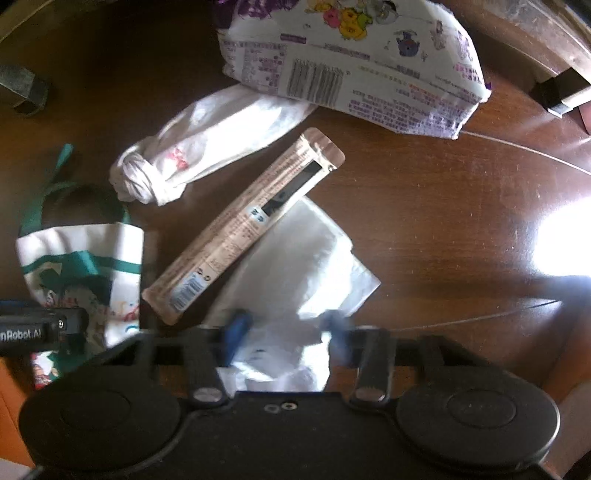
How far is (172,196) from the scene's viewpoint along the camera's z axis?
150 millimetres

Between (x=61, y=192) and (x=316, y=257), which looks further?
(x=61, y=192)

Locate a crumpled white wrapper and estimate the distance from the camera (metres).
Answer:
(307, 258), 0.133 metres

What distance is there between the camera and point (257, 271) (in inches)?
5.82

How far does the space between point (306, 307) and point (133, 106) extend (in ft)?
0.60

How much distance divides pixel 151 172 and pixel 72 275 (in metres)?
0.09

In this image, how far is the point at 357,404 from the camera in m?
0.05

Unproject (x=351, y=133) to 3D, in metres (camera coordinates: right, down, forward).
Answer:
(0.039, -0.075, 0.162)

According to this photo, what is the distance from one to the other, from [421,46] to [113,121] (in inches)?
8.16

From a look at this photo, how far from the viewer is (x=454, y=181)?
164 millimetres

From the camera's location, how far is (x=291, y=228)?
152mm

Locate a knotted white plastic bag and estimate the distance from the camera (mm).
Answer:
(207, 147), 136 mm

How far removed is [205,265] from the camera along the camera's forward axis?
159 mm

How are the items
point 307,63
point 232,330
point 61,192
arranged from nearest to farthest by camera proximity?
point 232,330, point 307,63, point 61,192

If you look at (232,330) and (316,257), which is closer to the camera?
(232,330)

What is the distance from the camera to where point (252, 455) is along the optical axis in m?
0.04

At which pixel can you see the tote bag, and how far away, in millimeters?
[74,240], 139 millimeters

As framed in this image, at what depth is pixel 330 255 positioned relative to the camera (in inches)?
5.18

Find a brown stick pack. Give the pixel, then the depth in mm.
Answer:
(244, 229), 159 mm

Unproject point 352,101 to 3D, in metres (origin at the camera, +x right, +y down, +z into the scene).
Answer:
(0.036, -0.087, 0.141)

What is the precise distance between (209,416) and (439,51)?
177mm
